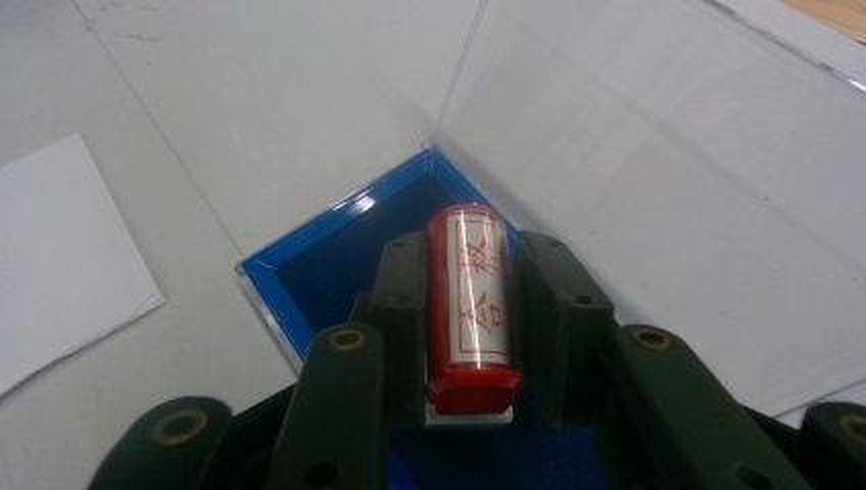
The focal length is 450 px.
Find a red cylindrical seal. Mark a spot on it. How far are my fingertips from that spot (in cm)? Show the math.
Where the fingertips would meet: pixel (467, 270), depth ≈ 11.2 cm
Red cylindrical seal: pixel (472, 378), depth ≈ 8.3 cm
Forward = object depth - fingertip depth = 8.3 - 11.2 = -2.9 cm
Right of the fingertips ≈ -0.1 cm
Down from the fingertips ≈ 1.9 cm
Straight-line distance = √(forward² + right² + down²) = √((-2.9)² + (-0.1)² + 1.9²) = 3.5 cm
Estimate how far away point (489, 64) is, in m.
0.22
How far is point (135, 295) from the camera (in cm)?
16.0
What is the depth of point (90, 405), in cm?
14.4
